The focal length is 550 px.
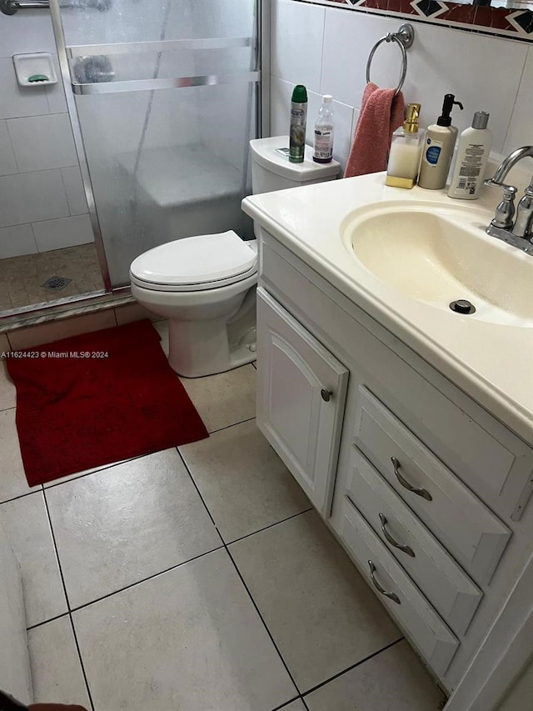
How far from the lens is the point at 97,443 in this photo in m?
1.77

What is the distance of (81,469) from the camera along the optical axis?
1688 mm

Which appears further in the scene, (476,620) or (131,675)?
(131,675)

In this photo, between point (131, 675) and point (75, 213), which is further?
point (75, 213)

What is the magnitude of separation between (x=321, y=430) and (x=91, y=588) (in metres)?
0.72

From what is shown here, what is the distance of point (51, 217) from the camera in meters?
2.66

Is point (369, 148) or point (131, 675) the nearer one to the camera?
point (131, 675)

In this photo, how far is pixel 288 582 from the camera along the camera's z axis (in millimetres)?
1396

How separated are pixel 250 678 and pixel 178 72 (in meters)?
1.85

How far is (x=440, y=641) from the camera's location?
3.30 feet

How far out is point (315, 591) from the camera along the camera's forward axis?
54.3 inches

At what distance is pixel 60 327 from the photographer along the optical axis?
7.32 feet

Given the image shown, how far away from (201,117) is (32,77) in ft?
2.85

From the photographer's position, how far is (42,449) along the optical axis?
1.75 metres

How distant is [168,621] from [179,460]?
510 mm

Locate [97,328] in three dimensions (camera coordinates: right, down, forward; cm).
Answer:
(-71, -11, 231)

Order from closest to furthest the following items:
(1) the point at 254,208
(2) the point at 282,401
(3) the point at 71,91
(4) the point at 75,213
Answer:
(1) the point at 254,208, (2) the point at 282,401, (3) the point at 71,91, (4) the point at 75,213

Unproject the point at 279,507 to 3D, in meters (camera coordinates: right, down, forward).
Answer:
(0.04, 0.44, 1.58)

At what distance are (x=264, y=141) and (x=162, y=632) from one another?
1571 millimetres

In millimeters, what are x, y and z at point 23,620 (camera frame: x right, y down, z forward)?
(-560, 611, 1264)

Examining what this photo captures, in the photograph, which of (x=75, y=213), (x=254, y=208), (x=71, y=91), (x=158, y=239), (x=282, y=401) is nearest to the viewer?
(x=254, y=208)

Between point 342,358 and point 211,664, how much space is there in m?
0.76

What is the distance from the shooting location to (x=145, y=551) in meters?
1.47
